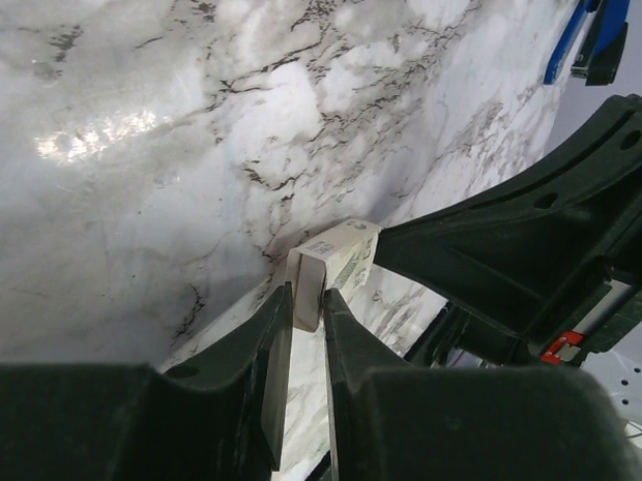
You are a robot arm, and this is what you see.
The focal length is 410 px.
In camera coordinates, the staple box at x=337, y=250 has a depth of 158 mm.
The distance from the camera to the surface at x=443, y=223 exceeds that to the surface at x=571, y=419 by 152 mm.
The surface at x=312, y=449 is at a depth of 273 mm.
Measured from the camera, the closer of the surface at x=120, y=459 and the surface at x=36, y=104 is the surface at x=120, y=459.
